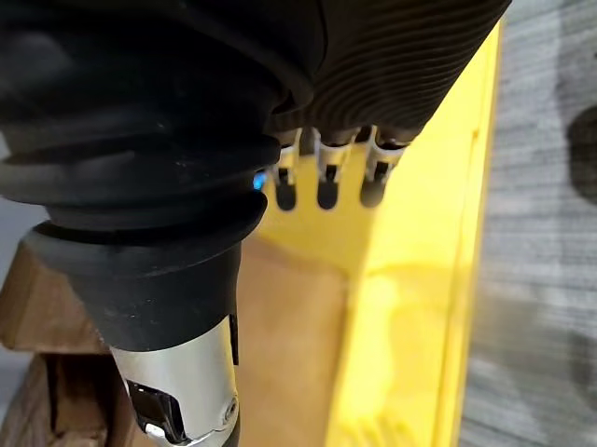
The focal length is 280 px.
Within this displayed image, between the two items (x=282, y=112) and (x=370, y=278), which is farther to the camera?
(x=370, y=278)

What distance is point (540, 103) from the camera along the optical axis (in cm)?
52.7

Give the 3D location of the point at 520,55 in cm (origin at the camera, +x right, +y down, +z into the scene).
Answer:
(48.0, -37.6, 57.9)

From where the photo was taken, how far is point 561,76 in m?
0.518

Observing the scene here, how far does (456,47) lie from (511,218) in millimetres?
563

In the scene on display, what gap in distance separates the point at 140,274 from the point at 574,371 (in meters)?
0.600

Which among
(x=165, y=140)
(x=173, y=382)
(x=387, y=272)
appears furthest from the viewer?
(x=387, y=272)

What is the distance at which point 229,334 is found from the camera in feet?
0.264

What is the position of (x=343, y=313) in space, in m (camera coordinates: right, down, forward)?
(0.086, 0.127, 0.454)

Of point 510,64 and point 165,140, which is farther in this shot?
point 510,64

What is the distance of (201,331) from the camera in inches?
2.74

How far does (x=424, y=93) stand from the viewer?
0.084 metres

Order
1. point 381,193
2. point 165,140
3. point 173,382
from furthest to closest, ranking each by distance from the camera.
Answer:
point 381,193, point 173,382, point 165,140

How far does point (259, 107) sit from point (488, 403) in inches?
23.57

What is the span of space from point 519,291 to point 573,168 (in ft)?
0.747

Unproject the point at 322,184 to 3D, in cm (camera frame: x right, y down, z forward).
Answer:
(2.2, -3.4, 19.1)

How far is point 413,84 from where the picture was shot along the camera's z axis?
7.9cm

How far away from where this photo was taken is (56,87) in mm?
40

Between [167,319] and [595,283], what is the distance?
1.974ft

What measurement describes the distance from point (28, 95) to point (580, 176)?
2.203 feet

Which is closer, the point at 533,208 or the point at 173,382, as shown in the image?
the point at 173,382

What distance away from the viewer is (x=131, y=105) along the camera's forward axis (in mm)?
44

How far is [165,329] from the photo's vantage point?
65 mm
